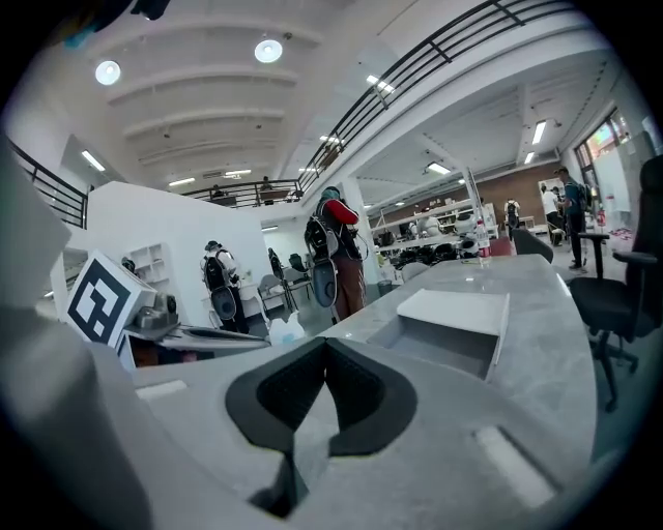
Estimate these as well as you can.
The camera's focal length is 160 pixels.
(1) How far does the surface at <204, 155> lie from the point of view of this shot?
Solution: 12.7 feet
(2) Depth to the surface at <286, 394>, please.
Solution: 0.2 feet
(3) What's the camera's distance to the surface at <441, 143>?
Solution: 7.8 feet
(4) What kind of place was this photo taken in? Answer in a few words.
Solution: A large indoor workspace with a balcony
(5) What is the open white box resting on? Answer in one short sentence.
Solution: The open white box is resting on the grey table.
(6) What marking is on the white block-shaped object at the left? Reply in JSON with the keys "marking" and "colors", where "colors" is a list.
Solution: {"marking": "square black-and-white marker pattern", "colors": ["black", "white"]}
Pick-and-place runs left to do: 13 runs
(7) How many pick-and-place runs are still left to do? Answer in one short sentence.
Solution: There are 13 runs left to do.
